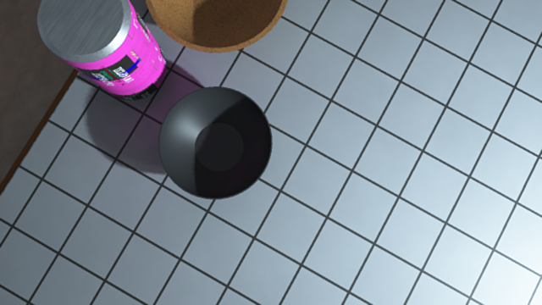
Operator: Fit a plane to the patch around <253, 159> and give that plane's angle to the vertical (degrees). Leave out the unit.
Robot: 45
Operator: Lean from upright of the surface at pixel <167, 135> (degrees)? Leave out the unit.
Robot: 31
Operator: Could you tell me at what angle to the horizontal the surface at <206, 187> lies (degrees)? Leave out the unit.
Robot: 50
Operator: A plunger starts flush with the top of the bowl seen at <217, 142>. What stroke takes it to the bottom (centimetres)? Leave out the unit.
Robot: 3.1
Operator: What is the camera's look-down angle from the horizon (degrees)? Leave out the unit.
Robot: 83
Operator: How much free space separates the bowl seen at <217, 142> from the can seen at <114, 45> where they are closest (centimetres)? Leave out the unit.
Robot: 3.2
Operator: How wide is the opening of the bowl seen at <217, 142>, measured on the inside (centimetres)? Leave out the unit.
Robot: 9.8
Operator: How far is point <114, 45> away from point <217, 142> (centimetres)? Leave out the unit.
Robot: 14.0
